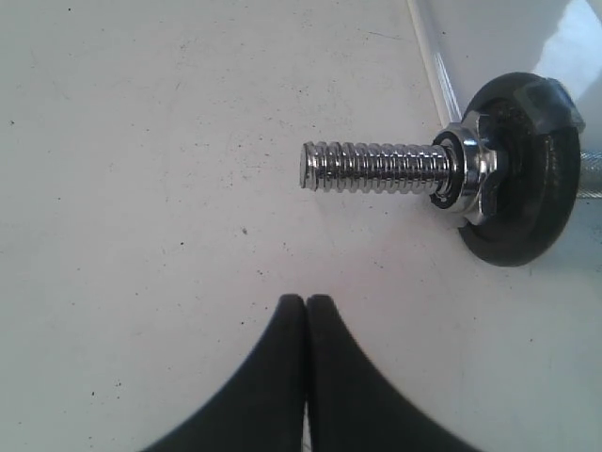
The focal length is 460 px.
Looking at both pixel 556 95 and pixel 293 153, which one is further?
pixel 293 153

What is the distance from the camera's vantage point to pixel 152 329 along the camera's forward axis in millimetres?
207

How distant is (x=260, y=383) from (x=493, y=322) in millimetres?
191

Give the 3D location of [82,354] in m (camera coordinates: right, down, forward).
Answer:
(-0.091, 0.063, 0.197)

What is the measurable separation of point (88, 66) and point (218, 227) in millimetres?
143

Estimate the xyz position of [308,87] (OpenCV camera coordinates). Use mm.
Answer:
(6, -79, 312)

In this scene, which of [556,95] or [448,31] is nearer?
[556,95]

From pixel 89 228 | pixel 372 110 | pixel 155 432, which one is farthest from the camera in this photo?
pixel 372 110

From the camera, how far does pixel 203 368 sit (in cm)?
20.1

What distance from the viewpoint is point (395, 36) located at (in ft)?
1.170

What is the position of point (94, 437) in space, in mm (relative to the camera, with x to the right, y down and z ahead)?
(-79, 90, 182)

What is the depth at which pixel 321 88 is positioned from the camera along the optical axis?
0.313m

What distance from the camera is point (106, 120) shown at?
27.0cm

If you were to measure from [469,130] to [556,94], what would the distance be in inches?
1.51

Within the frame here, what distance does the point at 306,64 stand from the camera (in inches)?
12.78

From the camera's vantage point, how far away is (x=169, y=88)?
0.293 metres

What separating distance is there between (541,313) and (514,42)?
0.231 m

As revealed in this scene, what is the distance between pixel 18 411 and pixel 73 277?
0.189 ft

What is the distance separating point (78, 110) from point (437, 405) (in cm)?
24.6

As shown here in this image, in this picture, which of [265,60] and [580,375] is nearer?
[580,375]

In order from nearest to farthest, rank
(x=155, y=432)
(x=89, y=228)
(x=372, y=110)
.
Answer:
(x=155, y=432) → (x=89, y=228) → (x=372, y=110)

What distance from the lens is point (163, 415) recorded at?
7.43 inches

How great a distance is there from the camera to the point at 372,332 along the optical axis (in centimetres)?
22.2
